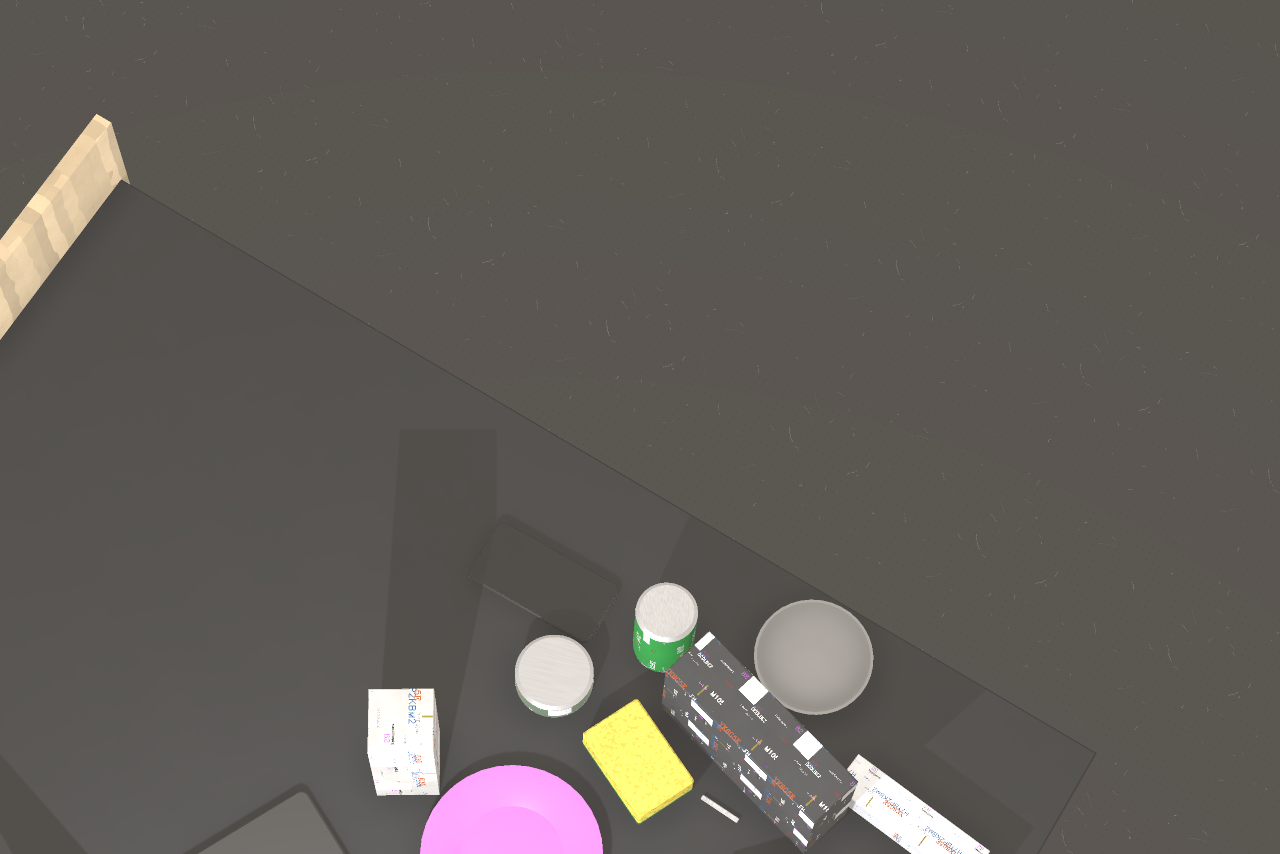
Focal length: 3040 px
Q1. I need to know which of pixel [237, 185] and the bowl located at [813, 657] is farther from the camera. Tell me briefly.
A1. pixel [237, 185]

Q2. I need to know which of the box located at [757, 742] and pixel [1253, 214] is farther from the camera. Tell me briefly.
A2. pixel [1253, 214]

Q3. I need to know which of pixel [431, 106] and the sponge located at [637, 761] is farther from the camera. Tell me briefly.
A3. pixel [431, 106]

